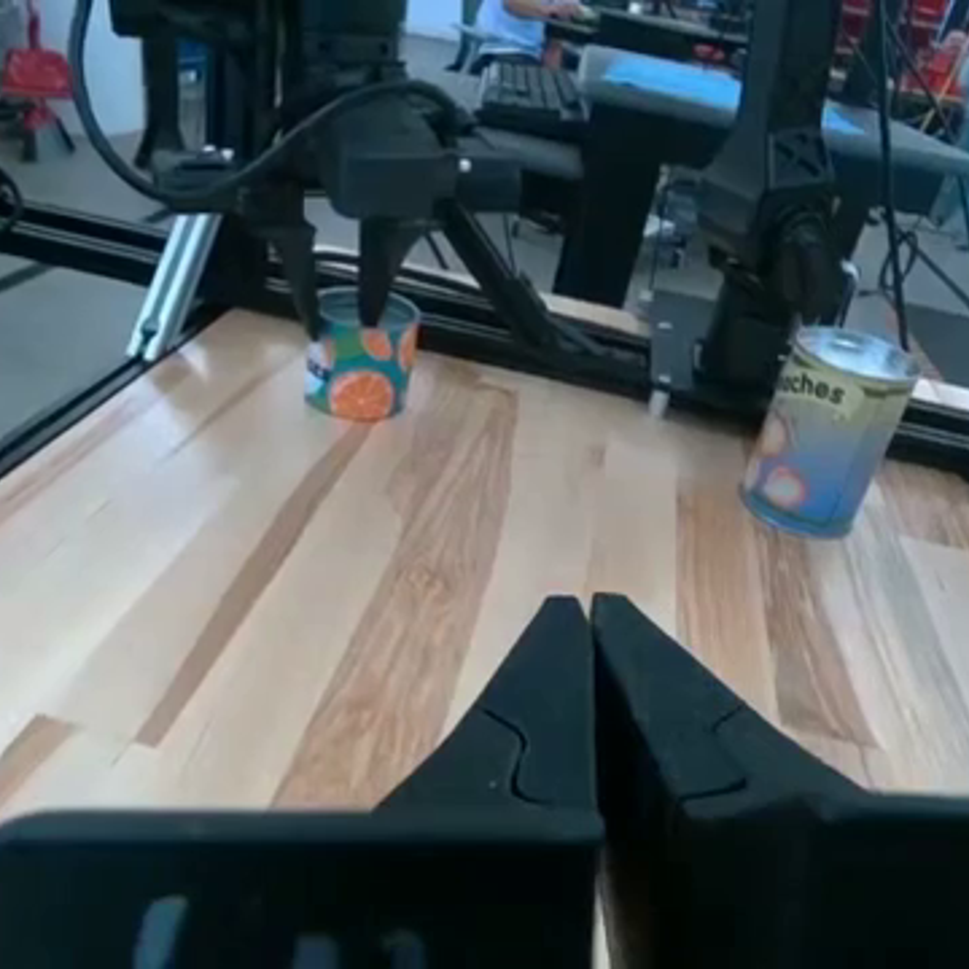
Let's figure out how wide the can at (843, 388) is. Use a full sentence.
The span of the can at (843, 388) from edge to edge is 6.3 centimeters.
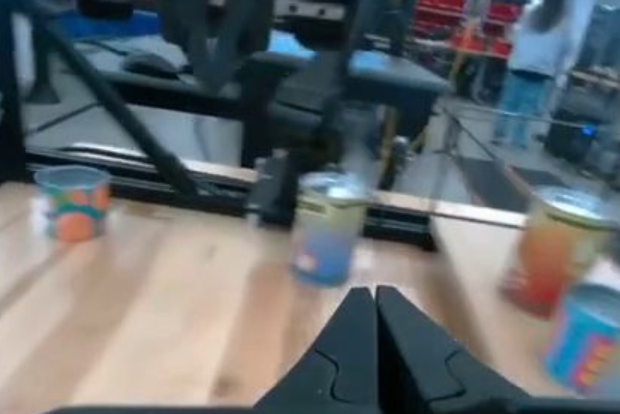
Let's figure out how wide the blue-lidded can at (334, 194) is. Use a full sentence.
The span of the blue-lidded can at (334, 194) from edge to edge is 6.4 centimeters.
